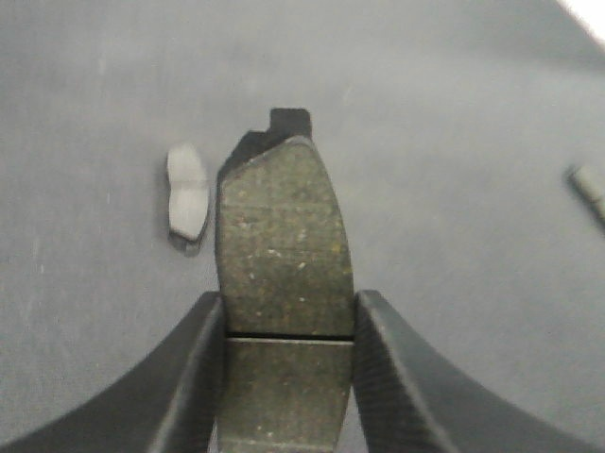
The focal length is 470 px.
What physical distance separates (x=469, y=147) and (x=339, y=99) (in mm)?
170

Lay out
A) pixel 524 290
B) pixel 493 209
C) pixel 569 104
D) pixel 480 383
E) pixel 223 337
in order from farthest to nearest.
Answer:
1. pixel 569 104
2. pixel 493 209
3. pixel 524 290
4. pixel 480 383
5. pixel 223 337

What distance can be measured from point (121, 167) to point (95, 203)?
0.145 ft

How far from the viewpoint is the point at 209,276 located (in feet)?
1.229

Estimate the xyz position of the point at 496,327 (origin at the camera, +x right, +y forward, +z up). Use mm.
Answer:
(186, 421, -110)

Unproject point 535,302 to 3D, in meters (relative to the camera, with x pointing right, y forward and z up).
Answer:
(0.236, 0.451, -0.093)

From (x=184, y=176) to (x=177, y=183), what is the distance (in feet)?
0.036

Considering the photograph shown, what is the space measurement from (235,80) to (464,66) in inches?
14.38

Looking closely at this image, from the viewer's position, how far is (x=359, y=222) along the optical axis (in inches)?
17.81

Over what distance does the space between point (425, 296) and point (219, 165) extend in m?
0.226

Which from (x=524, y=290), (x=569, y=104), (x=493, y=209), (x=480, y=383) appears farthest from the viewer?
(x=569, y=104)

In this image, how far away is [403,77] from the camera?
629 mm

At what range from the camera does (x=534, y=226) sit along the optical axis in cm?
51.6

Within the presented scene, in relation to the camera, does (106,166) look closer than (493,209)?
Yes

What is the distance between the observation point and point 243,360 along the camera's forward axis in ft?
0.388

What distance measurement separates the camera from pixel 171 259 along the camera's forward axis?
374 millimetres

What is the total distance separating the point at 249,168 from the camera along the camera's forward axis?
120mm

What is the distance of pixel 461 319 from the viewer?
0.416 meters

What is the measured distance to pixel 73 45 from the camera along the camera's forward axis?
493 millimetres

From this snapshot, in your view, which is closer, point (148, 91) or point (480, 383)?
point (480, 383)

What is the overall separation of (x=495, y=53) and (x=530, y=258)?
405 mm

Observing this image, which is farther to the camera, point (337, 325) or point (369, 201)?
point (369, 201)

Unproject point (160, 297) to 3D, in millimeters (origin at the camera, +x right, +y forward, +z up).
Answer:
(-98, 353, -70)
